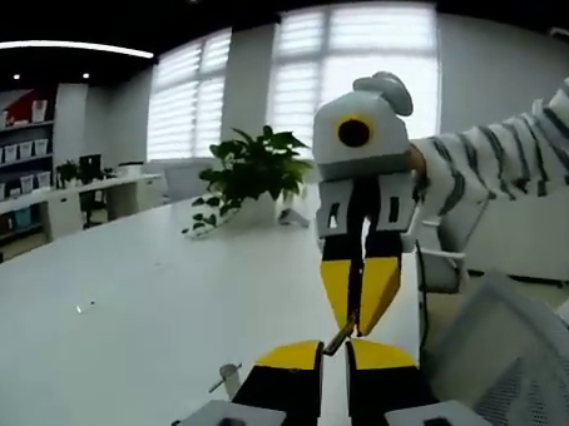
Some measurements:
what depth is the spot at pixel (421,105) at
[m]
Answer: The spot at pixel (421,105) has a depth from the camera of 2.11 metres.
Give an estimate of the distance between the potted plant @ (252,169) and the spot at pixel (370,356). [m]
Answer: In the real scene, the potted plant @ (252,169) and the spot at pixel (370,356) are separated by 0.87 metres, point to point.
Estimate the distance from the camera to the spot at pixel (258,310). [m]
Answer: The estimated depth of the spot at pixel (258,310) from the camera is 0.45 metres.
